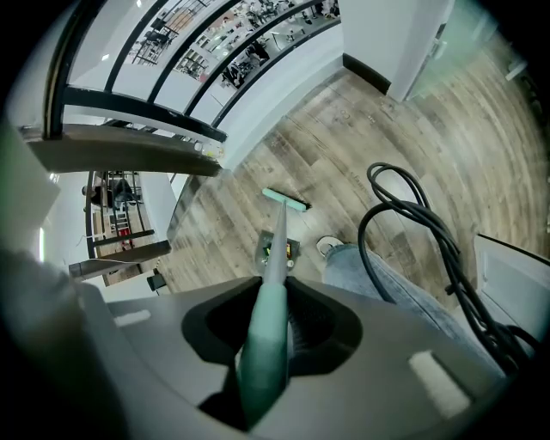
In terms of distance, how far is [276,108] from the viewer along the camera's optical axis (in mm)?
618

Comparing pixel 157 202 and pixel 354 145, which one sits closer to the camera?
pixel 354 145

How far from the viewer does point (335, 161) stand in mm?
619

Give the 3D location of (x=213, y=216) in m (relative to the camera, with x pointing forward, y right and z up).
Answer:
(1.042, -0.522, -0.004)

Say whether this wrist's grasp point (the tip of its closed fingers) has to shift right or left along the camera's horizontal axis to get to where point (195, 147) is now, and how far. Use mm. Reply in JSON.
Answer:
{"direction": "left", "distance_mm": 446}

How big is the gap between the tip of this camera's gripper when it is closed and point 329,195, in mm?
645

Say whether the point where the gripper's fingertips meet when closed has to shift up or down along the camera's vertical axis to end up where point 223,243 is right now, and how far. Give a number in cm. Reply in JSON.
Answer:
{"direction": "down", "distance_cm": 17.5}

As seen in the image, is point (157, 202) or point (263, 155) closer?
point (263, 155)

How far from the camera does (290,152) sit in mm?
708

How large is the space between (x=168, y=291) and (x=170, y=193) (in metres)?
1.939

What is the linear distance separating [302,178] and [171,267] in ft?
7.562

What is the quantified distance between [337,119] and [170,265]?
265.8 centimetres

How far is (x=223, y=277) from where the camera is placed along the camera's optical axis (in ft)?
3.643

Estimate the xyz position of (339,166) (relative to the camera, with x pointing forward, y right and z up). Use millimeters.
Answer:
(613, 335, 261)

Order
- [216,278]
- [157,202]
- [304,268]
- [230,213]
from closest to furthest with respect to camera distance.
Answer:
[304,268] → [230,213] → [216,278] → [157,202]

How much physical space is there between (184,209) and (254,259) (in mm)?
975

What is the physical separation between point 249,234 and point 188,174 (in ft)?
1.933

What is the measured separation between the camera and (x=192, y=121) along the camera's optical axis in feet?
1.690

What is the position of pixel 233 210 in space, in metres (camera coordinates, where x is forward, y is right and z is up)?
(0.938, -0.311, 0.047)

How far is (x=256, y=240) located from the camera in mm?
888

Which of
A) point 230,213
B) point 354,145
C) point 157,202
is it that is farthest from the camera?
point 157,202

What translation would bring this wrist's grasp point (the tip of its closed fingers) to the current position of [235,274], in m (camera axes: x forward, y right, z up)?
(0.923, -0.328, -0.441)

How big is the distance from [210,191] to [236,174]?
0.321m

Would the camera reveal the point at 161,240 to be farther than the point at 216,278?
Yes

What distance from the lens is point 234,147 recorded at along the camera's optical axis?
0.749 m

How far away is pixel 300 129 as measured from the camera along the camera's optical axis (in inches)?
26.17

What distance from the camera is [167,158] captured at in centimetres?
55.4
